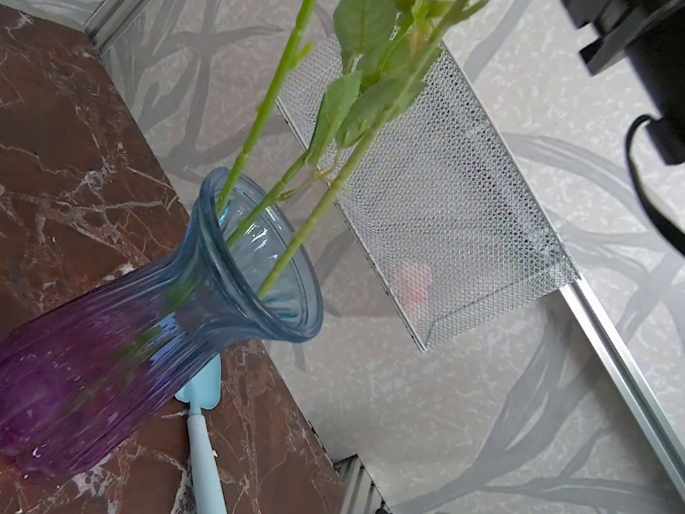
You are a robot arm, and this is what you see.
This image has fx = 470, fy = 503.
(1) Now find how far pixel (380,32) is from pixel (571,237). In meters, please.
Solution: 0.423 meters.
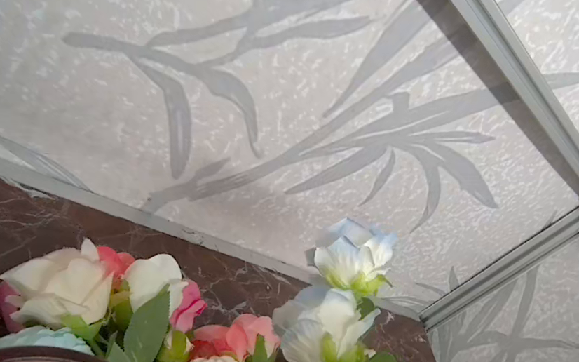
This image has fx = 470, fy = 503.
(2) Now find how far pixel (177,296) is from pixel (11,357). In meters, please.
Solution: 0.263 meters.
